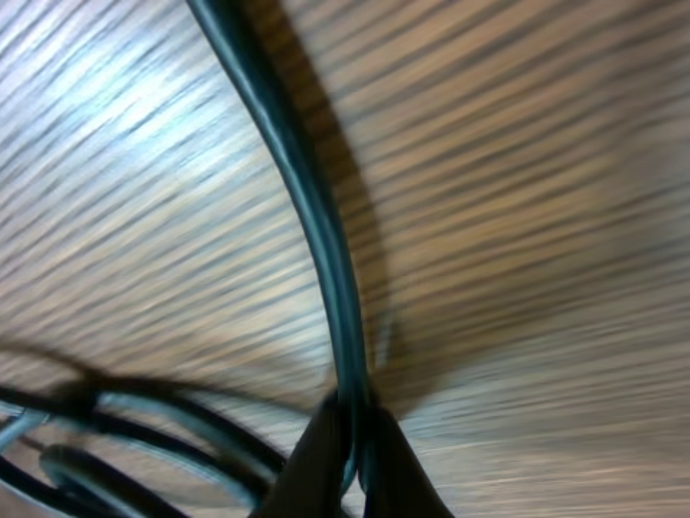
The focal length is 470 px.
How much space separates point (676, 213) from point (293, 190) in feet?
0.17

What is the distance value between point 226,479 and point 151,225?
74 mm

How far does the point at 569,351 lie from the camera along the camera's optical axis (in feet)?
0.25

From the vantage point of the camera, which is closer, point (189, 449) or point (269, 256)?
point (269, 256)

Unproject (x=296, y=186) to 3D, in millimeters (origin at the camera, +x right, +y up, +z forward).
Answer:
(-7, 10, 64)

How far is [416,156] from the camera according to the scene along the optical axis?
0.207ft

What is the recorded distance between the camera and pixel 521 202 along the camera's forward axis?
0.209 ft

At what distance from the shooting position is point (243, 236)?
77 millimetres

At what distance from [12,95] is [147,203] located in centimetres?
2.4

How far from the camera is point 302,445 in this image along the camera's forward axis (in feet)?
0.24

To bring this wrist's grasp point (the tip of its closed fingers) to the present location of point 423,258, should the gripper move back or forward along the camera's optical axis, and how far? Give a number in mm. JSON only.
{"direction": "back", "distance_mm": 22}

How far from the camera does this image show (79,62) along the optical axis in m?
0.07

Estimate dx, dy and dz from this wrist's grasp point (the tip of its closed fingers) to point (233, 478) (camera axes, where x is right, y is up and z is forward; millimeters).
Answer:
(-31, -22, 25)

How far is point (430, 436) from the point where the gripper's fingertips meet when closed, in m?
0.02

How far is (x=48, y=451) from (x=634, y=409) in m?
0.15

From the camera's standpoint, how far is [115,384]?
11.2cm

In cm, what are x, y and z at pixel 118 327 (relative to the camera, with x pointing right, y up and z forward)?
(-4.7, -1.4, 9.8)

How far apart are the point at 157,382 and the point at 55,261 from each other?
35 mm

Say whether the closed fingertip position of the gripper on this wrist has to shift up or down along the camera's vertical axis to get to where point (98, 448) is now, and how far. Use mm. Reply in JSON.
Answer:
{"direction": "down", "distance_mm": 19}

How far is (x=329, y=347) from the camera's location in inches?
3.50

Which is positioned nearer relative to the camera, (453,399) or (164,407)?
(453,399)

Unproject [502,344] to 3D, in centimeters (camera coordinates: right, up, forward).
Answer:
(2.7, -1.5, 7.9)

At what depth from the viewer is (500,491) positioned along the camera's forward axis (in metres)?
0.11

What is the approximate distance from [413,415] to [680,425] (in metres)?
0.05

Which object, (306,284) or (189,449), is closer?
(306,284)

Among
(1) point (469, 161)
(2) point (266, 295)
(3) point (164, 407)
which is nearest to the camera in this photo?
(1) point (469, 161)

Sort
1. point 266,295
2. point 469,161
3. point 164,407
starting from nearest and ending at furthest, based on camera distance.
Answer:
point 469,161, point 266,295, point 164,407
